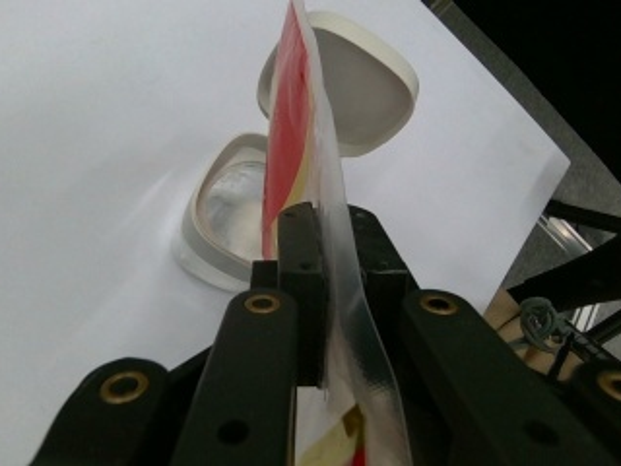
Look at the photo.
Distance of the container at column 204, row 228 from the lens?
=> 21.4cm
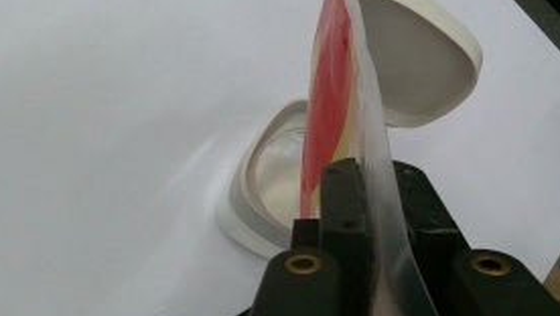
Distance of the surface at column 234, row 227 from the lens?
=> 31.0cm
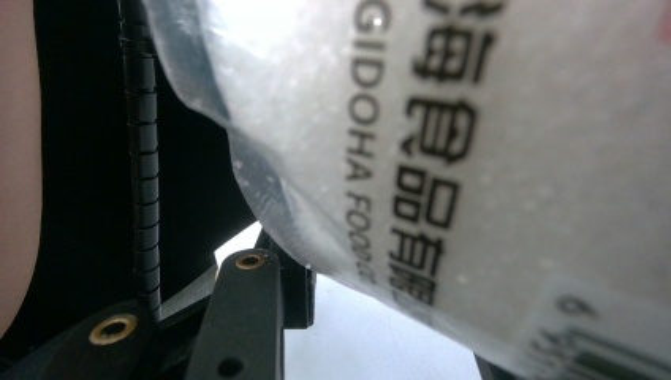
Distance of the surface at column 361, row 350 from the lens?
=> 23.9cm
